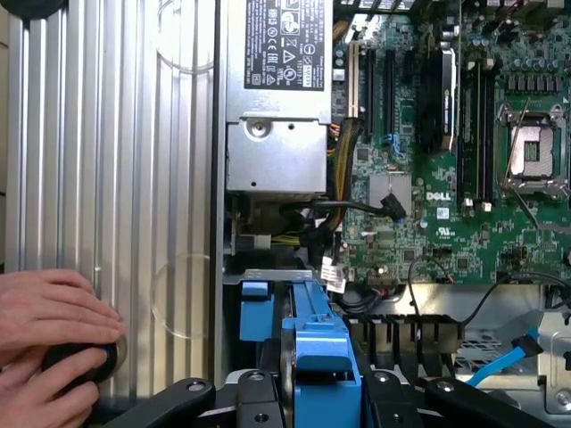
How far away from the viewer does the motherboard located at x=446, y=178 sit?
Approx. 375 mm
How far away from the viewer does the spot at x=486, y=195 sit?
Approx. 364 mm
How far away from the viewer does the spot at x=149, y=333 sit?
Approx. 390 mm
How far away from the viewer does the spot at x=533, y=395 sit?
Approx. 294 mm
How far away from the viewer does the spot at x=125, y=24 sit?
Approx. 388 mm
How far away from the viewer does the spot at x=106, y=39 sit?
Approx. 388 mm
